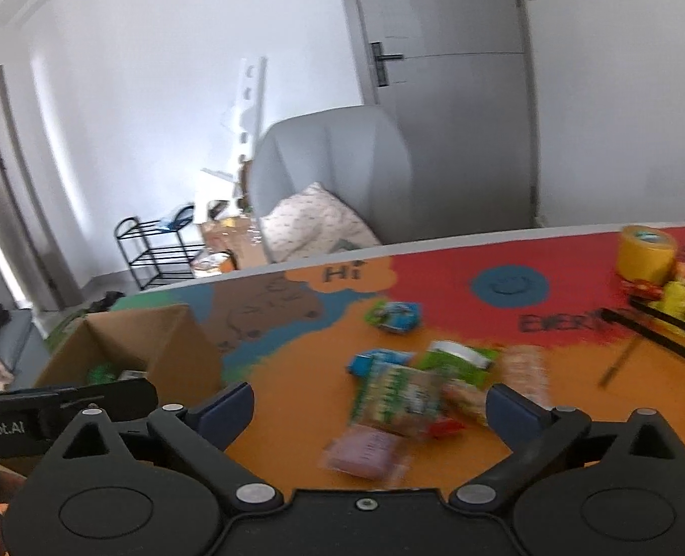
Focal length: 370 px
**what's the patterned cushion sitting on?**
the grey chair

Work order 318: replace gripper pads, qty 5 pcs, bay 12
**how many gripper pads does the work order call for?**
The work order calls for 5 pcs of gripper pads.

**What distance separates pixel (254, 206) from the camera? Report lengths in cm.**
105.2 centimetres

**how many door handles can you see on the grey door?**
one

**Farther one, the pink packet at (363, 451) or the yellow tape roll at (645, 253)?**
The yellow tape roll

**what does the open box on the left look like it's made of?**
cardboard

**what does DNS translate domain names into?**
IP addresses

